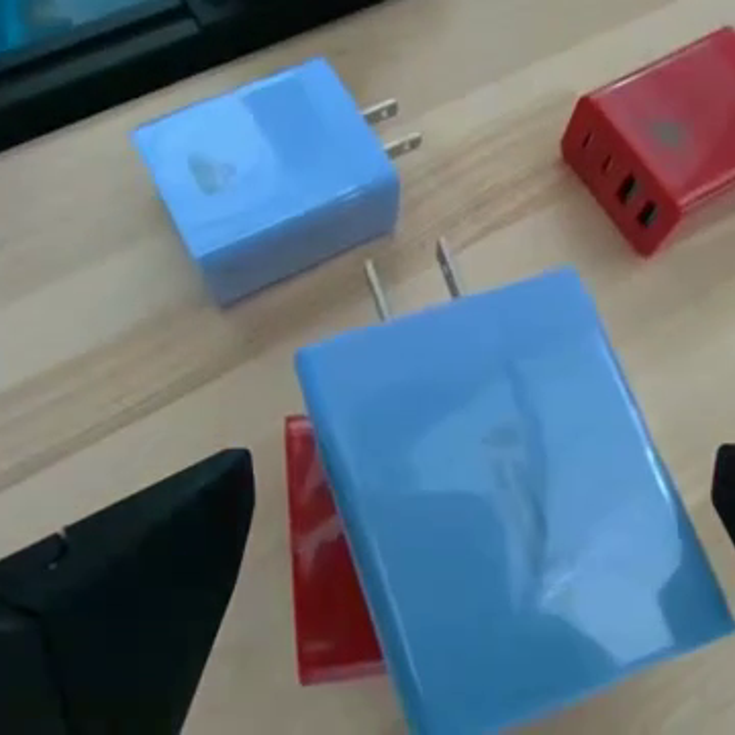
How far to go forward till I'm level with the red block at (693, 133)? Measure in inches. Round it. About 4 in.
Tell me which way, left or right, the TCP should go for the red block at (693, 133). Right.
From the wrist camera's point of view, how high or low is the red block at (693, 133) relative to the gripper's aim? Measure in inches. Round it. Up: 2 in.
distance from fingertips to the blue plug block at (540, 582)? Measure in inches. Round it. About 1 in.
